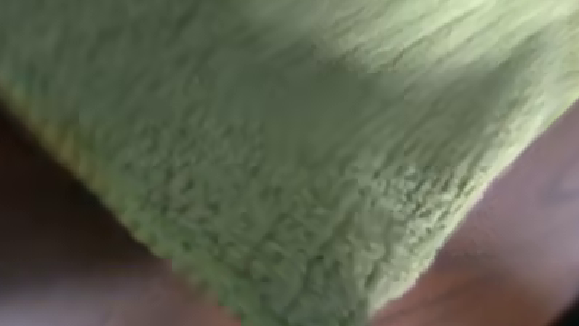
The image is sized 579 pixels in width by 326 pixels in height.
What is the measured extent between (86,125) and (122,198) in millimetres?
16

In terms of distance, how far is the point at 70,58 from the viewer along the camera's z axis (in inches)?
2.85

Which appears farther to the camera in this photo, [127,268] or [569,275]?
[569,275]

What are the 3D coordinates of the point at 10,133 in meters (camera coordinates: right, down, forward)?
(-0.041, -0.004, 0.072)

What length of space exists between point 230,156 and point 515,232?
0.547 feet

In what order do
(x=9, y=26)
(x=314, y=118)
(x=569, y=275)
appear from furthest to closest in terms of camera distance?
(x=569, y=275) → (x=314, y=118) → (x=9, y=26)

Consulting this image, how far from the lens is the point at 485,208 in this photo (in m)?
0.182

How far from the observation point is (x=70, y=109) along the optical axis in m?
0.076

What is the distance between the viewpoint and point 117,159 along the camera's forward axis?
83mm

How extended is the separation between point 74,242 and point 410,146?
0.287 ft

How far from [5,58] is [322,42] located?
5.8 cm

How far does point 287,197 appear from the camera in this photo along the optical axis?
4.32 inches

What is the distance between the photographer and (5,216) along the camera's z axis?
7.7 cm

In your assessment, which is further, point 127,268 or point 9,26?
point 127,268

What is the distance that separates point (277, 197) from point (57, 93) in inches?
2.00

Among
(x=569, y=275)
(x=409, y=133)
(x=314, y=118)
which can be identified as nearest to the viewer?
(x=314, y=118)

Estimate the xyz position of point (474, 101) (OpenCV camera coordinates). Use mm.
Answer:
(58, -19, 143)

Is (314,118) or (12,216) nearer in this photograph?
(12,216)

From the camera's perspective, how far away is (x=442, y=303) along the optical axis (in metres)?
0.197

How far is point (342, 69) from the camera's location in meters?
0.107

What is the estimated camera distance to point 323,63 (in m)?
0.103

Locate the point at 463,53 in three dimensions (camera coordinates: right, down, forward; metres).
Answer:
(0.050, -0.031, 0.131)

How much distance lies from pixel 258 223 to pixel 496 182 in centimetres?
11.3
